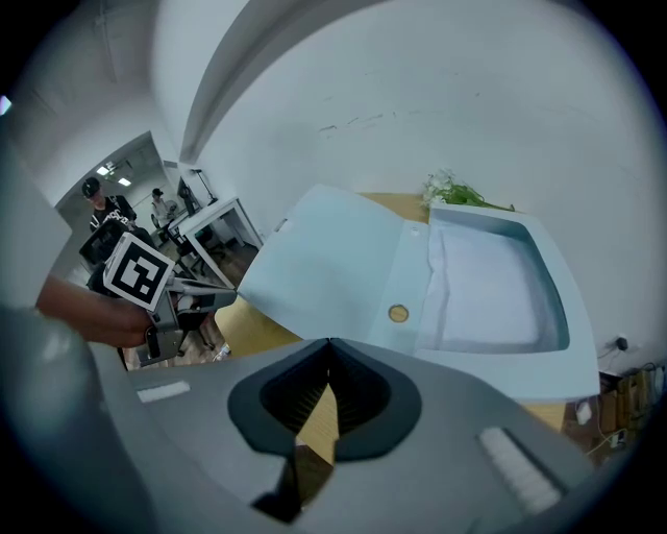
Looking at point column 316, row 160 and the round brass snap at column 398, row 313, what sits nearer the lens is the round brass snap at column 398, row 313.
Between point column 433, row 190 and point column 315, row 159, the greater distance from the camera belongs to point column 315, row 159.
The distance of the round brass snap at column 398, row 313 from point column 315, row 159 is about 0.625 meters.
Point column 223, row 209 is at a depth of 1.162 meters.
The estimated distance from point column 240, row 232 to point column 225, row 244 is 0.567 meters.
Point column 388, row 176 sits 0.455 meters from the camera.
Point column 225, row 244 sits 2.170 meters from the camera.
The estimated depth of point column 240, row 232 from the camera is 1.860 meters.
